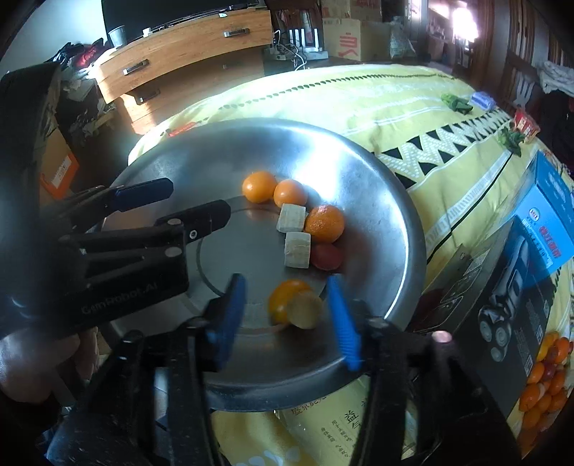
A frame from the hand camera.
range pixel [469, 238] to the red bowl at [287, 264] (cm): Not visible
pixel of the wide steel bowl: [377, 172]
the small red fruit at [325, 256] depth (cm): 20.3
